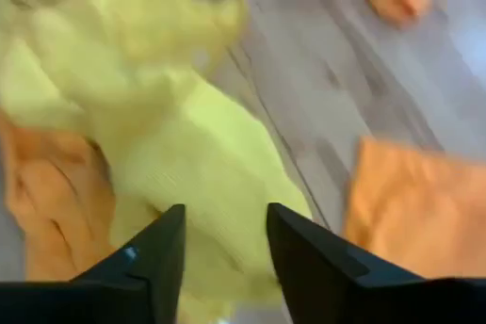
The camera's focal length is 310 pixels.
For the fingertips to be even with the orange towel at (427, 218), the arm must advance 7 inches.
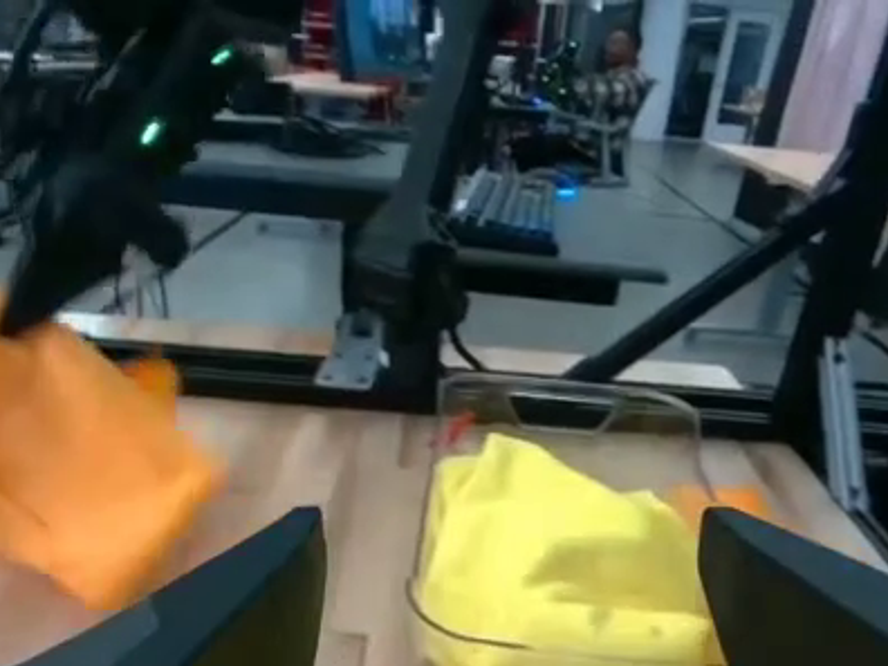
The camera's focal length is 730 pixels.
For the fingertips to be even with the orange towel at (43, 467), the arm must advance 11 inches.
